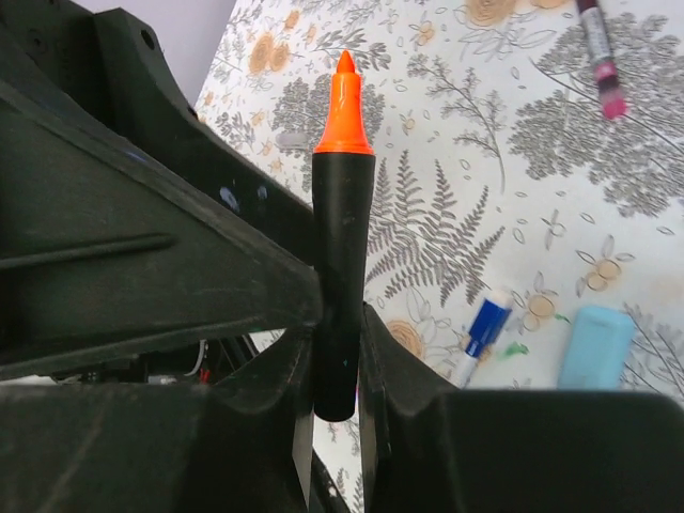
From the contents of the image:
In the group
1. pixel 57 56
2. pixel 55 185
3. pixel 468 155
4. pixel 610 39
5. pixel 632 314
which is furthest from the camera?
pixel 468 155

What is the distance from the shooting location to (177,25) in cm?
53.8

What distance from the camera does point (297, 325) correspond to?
102mm

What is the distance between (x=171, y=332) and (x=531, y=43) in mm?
253

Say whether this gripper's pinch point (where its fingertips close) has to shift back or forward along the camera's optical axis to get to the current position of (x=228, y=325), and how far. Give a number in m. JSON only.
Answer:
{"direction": "back", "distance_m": 0.049}

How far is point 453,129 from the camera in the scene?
0.895ft

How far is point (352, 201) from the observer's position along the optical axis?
107 millimetres

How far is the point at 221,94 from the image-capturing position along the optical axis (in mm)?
520

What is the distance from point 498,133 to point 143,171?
0.22 metres

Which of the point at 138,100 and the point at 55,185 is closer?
the point at 55,185

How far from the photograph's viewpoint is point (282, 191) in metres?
0.14

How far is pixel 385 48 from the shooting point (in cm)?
32.7

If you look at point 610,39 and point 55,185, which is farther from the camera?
point 610,39

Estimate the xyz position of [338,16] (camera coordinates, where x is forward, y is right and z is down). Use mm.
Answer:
(374, -4, -219)

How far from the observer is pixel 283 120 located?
1.358ft

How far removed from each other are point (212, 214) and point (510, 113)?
0.21 meters

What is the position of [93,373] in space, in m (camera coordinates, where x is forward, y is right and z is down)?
(0.355, -0.212, 0.096)

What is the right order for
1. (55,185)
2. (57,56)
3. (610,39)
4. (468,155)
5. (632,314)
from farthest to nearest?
1. (468,155)
2. (610,39)
3. (632,314)
4. (57,56)
5. (55,185)

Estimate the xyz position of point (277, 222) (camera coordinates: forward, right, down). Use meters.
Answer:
(0.145, -0.022, -0.013)

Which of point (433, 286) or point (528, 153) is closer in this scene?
point (528, 153)

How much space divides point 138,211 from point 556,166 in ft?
0.69

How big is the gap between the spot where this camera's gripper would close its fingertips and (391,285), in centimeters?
14.9

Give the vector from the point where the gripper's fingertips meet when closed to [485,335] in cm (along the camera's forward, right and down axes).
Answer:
(8.0, 8.0, 2.1)

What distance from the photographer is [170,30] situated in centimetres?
53.7

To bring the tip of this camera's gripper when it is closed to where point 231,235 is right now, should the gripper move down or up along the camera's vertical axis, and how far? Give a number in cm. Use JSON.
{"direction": "up", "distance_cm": 2.5}

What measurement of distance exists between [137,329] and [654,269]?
21.0 centimetres

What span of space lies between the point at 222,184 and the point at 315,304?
6.6 cm
